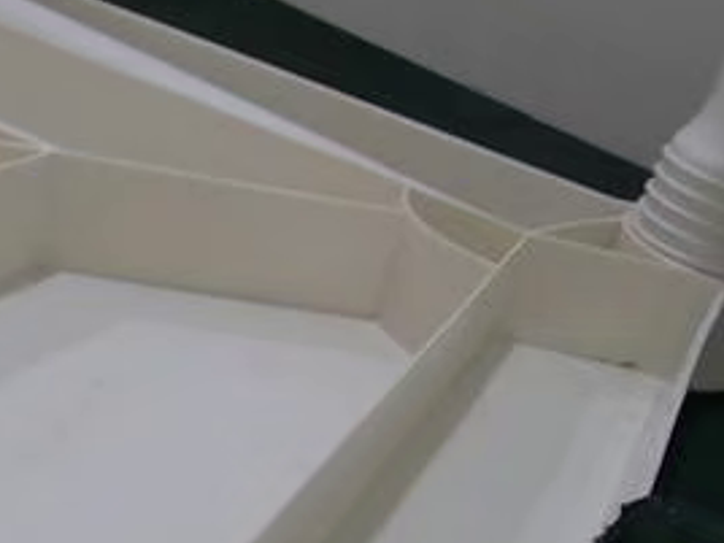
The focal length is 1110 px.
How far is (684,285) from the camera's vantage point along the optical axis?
0.36 m

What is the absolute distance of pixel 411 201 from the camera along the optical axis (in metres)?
0.34

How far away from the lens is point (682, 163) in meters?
0.36

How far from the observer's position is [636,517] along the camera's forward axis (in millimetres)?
108

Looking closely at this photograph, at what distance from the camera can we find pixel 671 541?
0.326 ft

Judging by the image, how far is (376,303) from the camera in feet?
1.10
